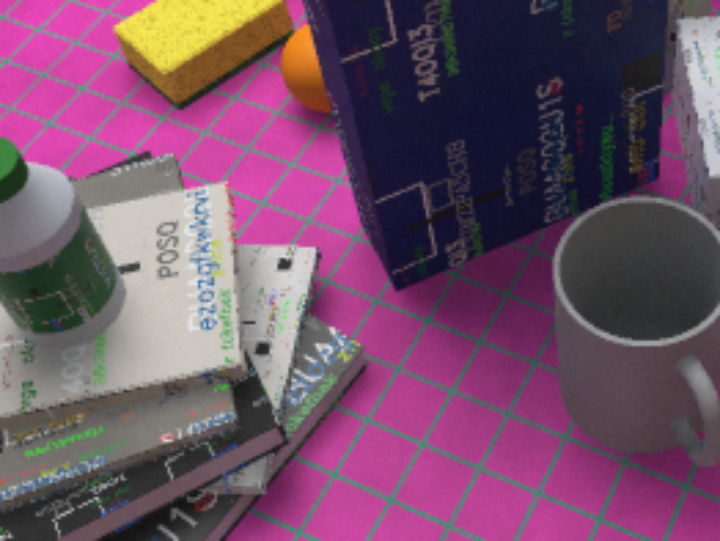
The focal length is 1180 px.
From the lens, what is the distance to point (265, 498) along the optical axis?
2.126 ft

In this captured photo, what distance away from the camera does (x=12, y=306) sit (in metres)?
0.604

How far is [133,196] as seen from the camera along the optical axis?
0.700 meters

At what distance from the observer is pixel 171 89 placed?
0.801 metres

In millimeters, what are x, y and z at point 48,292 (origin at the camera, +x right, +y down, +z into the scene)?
(-145, 9, 593)

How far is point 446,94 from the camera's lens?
1.943 ft

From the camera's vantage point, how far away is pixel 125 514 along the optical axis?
0.615 metres

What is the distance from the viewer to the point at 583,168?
68.4 cm

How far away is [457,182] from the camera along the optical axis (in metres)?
0.649

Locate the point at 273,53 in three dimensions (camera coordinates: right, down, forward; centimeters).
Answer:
(-6.0, -15.2, 83.8)

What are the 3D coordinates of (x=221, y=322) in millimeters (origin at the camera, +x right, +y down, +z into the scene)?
(-69, 25, 625)

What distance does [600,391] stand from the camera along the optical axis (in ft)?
1.917
